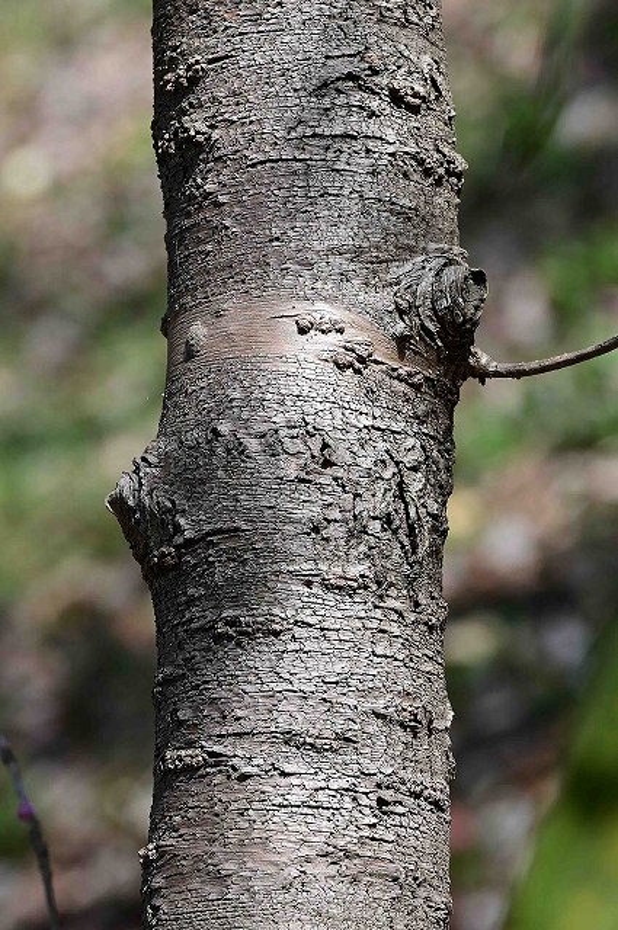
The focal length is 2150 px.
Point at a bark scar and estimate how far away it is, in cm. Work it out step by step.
Position in the image: (439, 304)
Endpoints: (434, 358), (447, 246)
Apparent span = √((447 − 434)² + (358 − 246)²) = 113 px
Real span ≈ 5.0 cm
Distance = focal length × real span / apparent span = 2150 × 5.0 / 113 = 95.1 cm
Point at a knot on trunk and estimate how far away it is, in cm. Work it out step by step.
Position in the image: (147, 519)
Endpoints: (134, 461), (163, 573)
Apparent span = √((163 − 134)² + (573 − 461)²) = 116 px
Real span ≈ 5.2 cm
Distance = focal length × real span / apparent span = 2150 × 5.2 / 116 = 96.4 cm
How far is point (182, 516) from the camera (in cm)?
94.3
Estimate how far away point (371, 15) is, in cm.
98.1
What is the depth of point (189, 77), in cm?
99.5
